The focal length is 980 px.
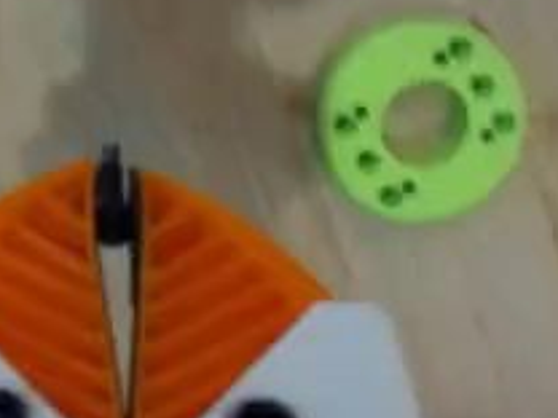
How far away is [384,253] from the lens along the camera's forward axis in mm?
474

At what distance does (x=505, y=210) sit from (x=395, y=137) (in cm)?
6.6

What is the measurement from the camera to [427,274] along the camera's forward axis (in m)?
0.48

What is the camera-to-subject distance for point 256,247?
175 mm

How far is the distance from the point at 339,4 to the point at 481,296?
157mm

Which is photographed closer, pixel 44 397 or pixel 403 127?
pixel 44 397

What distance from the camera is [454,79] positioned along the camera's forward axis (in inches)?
17.12

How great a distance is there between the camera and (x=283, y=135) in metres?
0.45

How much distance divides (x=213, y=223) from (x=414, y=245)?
0.31m

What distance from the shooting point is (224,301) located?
0.555 feet

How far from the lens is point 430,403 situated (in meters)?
0.50

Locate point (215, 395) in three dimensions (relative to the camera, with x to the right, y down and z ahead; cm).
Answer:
(-1.0, 2.9, 15.2)

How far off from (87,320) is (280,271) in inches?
1.36

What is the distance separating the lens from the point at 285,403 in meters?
0.15

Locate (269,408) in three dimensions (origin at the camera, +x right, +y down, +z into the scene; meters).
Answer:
(-0.002, 0.029, 0.147)

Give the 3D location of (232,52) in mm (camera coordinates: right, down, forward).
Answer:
(-21, -69, 433)

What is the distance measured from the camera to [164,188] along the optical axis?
18.1 cm

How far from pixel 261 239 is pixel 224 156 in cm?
27.1

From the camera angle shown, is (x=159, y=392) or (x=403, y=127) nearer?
(x=159, y=392)

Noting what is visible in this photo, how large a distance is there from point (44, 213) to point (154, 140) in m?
0.27
